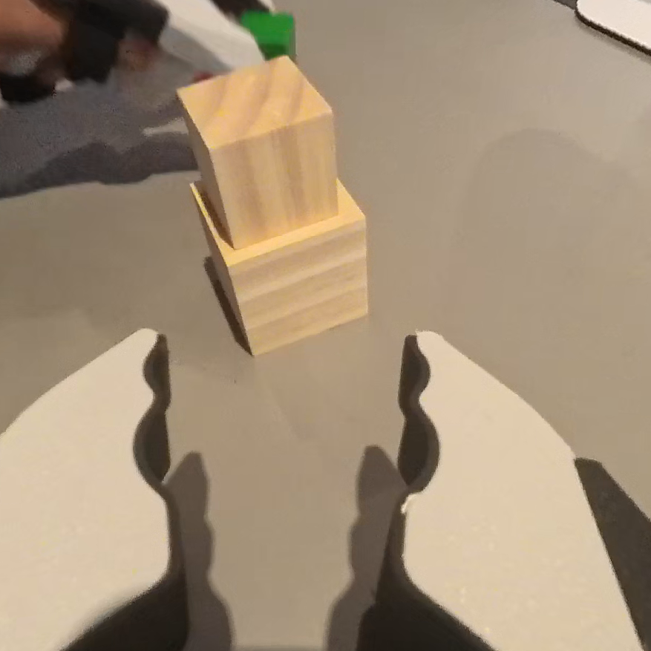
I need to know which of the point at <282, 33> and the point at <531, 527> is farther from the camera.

the point at <282, 33>

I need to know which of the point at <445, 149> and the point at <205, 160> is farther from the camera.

the point at <445, 149>

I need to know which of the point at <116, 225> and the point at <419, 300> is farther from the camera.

the point at <116, 225>

